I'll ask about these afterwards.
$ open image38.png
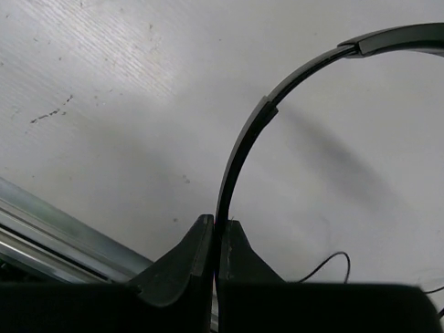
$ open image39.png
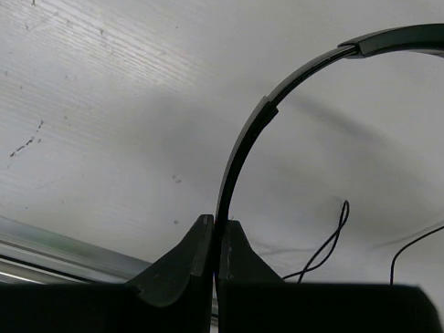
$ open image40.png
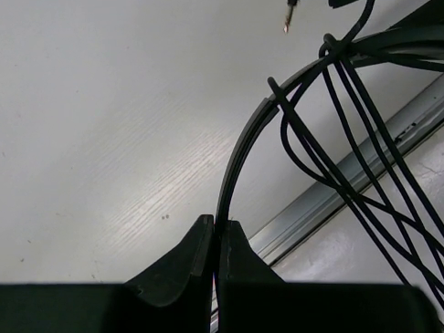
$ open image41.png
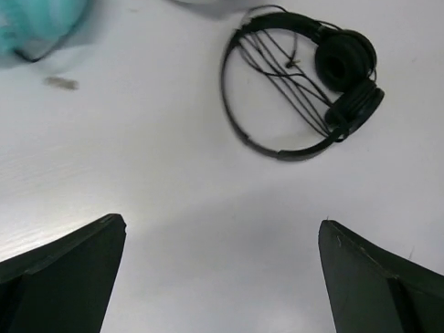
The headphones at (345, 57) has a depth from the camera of 40.4 centimeters.
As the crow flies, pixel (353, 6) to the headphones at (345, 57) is 12.9 centimeters.
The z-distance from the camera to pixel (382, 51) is 48.2 centimeters.
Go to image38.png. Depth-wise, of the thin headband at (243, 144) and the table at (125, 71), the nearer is the thin headband.
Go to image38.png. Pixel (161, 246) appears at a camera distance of 33.8 centimeters.
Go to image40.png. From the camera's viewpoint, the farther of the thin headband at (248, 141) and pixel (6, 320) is the thin headband at (248, 141).
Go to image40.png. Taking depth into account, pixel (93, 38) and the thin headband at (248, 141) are 36.6 centimeters apart.
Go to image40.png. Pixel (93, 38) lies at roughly 42.3 centimeters from the camera.
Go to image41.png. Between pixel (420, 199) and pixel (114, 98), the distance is 39.5 centimeters.
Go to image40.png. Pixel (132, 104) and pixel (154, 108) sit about 2.6 centimeters from each other.
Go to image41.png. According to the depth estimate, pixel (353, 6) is 48.6 centimeters from the camera.
